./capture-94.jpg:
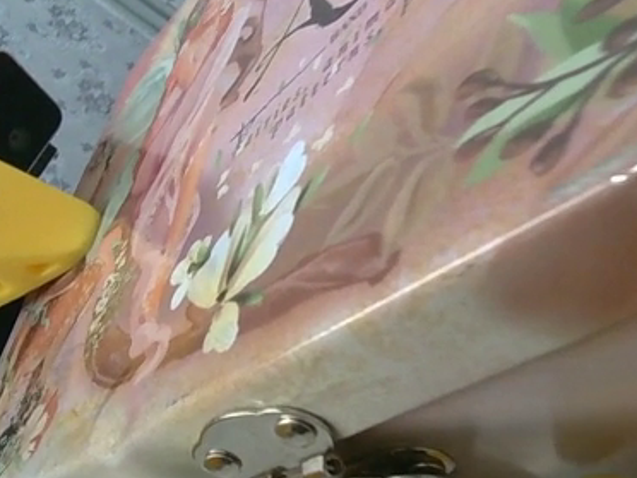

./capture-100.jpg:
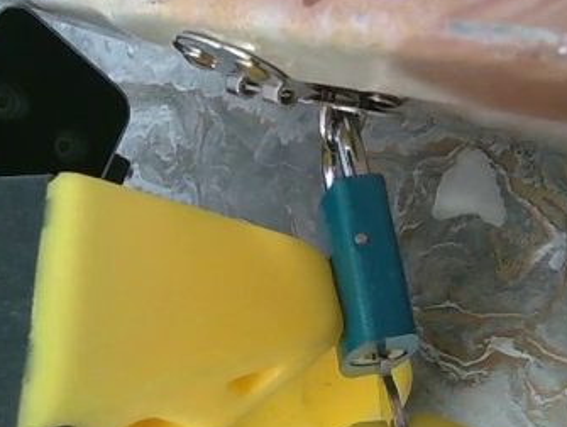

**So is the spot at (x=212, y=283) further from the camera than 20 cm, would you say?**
no

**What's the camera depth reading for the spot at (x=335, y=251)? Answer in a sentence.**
I'd say 9.3 cm.

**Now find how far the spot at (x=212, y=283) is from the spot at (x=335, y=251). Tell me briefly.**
Best guess: 1.8 cm.

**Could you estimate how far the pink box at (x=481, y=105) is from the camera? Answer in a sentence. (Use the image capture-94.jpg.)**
The depth is 6.5 cm.

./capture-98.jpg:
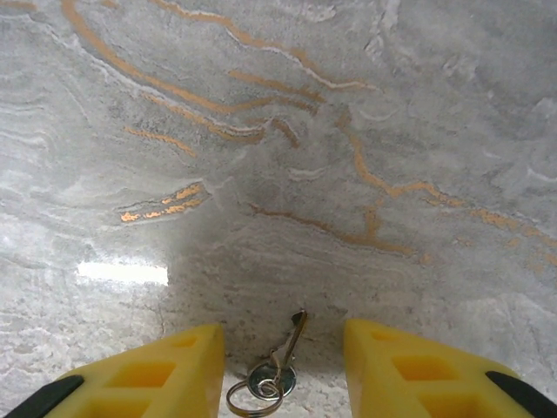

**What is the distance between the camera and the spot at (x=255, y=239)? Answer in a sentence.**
The spot at (x=255, y=239) sits about 8.8 cm away.

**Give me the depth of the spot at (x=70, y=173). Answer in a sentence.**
It's 8.5 cm away.

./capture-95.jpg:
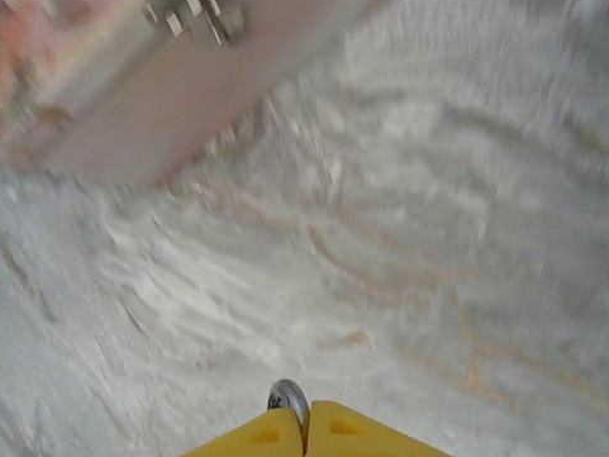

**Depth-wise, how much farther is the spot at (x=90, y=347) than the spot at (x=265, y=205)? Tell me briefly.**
By about 6.9 cm.

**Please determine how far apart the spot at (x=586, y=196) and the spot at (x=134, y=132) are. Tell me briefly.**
~18.4 cm

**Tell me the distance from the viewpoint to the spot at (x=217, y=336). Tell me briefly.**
Approximately 24.1 cm.

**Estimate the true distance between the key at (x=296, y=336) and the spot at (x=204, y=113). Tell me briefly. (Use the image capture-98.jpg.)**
About 6.4 cm apart.

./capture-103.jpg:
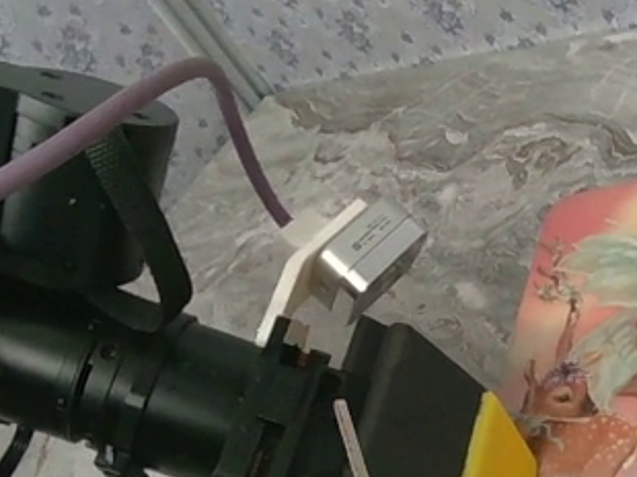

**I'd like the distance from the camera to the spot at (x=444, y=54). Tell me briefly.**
75.7 cm from the camera.

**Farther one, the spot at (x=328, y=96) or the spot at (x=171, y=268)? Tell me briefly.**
Looks like the spot at (x=328, y=96).

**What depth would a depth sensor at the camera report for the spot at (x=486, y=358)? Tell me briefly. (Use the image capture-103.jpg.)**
Close to 43.1 cm.

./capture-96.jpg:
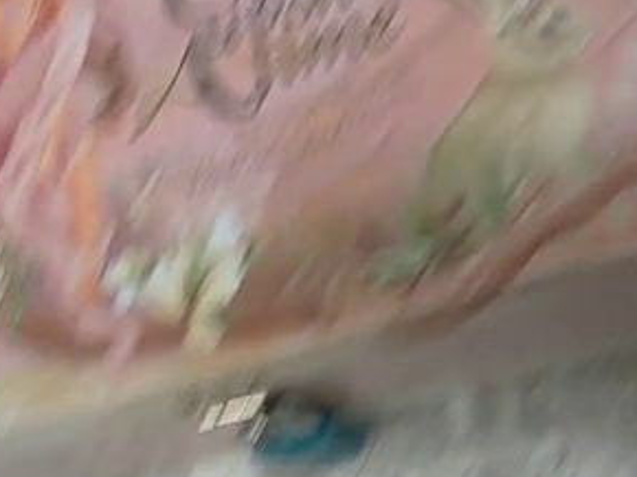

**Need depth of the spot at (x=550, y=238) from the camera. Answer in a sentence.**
It's 17.3 cm away.

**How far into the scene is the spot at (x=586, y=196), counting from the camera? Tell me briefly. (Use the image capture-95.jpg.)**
Around 15.6 cm.

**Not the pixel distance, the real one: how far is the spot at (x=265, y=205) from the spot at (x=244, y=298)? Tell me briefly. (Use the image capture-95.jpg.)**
Close to 4.5 cm.

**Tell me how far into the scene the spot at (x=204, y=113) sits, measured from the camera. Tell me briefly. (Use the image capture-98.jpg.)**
Estimated at 8.0 cm.

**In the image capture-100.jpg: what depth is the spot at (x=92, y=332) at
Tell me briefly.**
About 7.9 cm.

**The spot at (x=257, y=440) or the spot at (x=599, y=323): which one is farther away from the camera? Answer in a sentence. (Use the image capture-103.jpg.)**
The spot at (x=599, y=323) is further away.

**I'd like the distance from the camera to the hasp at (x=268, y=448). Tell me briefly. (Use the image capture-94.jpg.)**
Depth: 8.3 cm.

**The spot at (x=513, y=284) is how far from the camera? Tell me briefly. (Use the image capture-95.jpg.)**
Roughly 16.5 cm from the viewpoint.

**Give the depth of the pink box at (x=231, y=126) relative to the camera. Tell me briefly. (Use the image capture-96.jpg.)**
21.4 cm from the camera.

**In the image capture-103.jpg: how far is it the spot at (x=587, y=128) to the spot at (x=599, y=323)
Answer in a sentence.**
I'd say 27.2 cm.

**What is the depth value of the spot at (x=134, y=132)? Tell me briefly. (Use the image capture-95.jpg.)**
About 22.7 cm from the camera.

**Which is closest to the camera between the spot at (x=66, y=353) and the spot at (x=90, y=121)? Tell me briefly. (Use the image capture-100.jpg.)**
The spot at (x=66, y=353), it seems.

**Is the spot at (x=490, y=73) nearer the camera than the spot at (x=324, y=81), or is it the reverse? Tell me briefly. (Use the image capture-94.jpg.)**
The spot at (x=490, y=73), I think.

